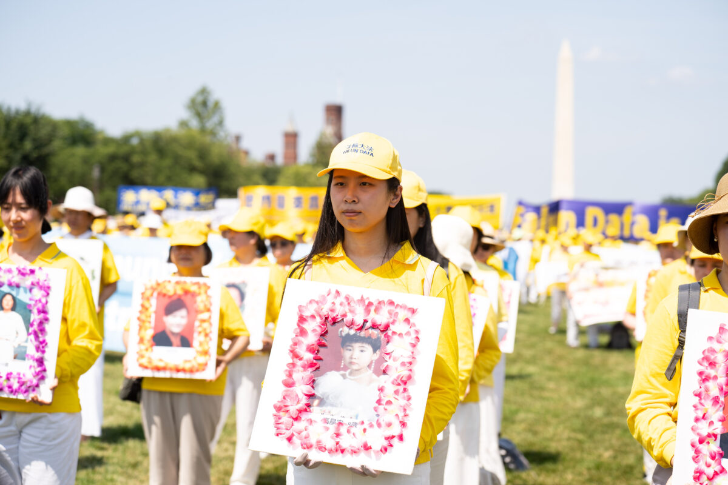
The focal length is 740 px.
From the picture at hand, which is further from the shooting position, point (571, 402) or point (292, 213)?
point (292, 213)

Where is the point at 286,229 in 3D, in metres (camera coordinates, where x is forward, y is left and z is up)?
(7.65, 0.81, 0.14)

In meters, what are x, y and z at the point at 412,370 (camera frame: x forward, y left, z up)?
(2.49, -0.16, -0.43)

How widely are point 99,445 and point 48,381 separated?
178 inches

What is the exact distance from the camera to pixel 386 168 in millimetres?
2627

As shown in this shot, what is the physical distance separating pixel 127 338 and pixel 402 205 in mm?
2850

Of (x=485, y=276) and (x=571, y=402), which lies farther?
(x=571, y=402)

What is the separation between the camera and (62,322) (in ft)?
12.3

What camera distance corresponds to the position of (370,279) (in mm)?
2715

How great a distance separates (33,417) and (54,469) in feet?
0.93

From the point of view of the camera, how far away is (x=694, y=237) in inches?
101

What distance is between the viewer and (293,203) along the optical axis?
23141mm

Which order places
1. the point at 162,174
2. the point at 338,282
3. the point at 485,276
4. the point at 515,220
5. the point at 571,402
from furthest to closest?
the point at 162,174 → the point at 515,220 → the point at 571,402 → the point at 485,276 → the point at 338,282

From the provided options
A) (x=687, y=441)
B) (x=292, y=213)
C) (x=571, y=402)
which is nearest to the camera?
(x=687, y=441)

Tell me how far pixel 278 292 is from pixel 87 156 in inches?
2941

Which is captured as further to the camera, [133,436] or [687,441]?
[133,436]

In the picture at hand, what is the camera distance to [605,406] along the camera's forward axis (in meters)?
10.3

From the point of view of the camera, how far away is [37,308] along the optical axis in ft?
11.8

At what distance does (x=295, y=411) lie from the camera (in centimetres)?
246

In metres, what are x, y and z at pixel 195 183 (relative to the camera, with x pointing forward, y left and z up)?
(78.69, 17.99, 6.26)

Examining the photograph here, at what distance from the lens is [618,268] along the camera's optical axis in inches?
544

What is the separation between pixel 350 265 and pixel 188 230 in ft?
8.85

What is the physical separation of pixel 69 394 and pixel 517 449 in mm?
4923
